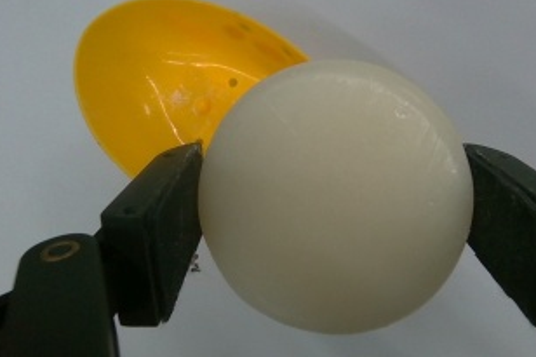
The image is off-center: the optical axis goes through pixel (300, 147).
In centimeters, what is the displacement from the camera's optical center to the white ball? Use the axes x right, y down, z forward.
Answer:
(0.8, 0.9, 8.4)
